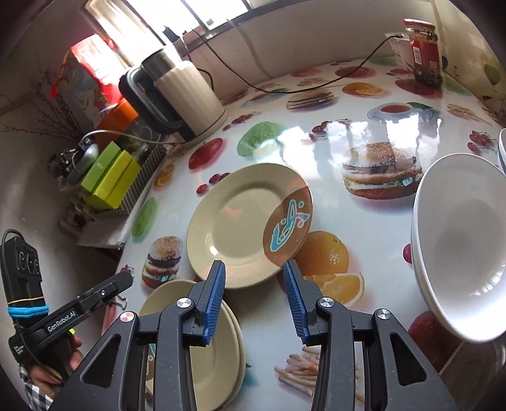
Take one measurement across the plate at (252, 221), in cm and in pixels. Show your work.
True size ~ 14.5 cm
Edges: (198, 276), (299, 175)
Size in the image = sqrt((299 - 198)**2 + (276 - 175)**2) = 143 px
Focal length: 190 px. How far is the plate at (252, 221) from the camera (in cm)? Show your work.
Distance = focal length * true size / size in the image = 190 * 14.5 / 143 = 19.3 cm
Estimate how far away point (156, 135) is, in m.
0.55
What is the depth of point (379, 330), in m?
0.05
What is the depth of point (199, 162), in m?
0.35
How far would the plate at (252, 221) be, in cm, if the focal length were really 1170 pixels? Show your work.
Distance = focal length * true size / size in the image = 1170 * 14.5 / 143 = 118.6 cm
